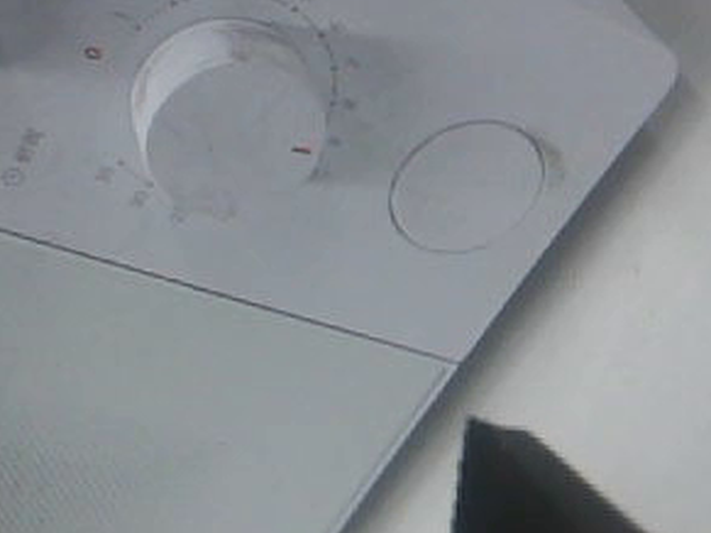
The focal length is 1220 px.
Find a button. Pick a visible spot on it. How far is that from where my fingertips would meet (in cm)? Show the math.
Where the fingertips would meet: pixel (215, 519), depth ≈ 12.0 cm
Button: pixel (470, 189), depth ≈ 27.2 cm
Forward = object depth − fingertip depth = 27.2 − 12.0 = 15.2 cm
Right of the fingertips ≈ 5.7 cm
Down from the fingertips ≈ -3.4 cm
Distance = √(forward² + right² + down²) = √(15.2² + 5.7² + (-3.4)²) = 16.6 cm
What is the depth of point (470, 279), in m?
0.288
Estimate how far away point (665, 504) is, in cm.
25.5
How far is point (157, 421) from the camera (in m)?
0.300
